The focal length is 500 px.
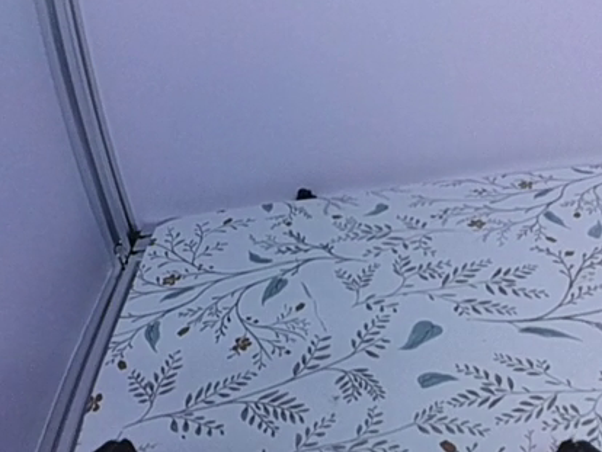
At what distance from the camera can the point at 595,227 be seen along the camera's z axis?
371mm

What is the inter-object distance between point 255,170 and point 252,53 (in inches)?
4.69

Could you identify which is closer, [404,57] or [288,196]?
[404,57]

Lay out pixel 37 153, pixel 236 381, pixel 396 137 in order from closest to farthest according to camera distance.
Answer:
1. pixel 236 381
2. pixel 37 153
3. pixel 396 137

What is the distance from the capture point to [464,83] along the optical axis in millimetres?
456

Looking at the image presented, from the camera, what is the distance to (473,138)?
486 millimetres

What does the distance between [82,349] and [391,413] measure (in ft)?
0.842

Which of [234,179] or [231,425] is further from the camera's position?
[234,179]

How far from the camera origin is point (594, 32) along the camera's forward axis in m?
0.424

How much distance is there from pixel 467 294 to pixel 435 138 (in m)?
0.209

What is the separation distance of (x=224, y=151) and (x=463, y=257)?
0.253 metres

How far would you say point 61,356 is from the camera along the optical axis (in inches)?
14.23

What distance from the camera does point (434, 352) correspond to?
28.8 centimetres

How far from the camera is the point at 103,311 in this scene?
16.23 inches

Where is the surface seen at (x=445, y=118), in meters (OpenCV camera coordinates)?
(0.144, -0.108, 0.474)

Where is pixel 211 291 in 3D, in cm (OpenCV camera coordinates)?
(-6.9, 5.0, 37.6)

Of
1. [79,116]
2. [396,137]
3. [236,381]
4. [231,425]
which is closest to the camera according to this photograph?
[231,425]

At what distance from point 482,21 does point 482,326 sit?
29.5 cm

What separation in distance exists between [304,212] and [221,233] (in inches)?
3.11

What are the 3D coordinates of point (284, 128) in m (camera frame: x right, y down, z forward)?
(-0.017, -0.094, 0.475)

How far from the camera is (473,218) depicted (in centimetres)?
41.1

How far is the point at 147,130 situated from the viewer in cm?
47.0

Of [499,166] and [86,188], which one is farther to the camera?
[499,166]
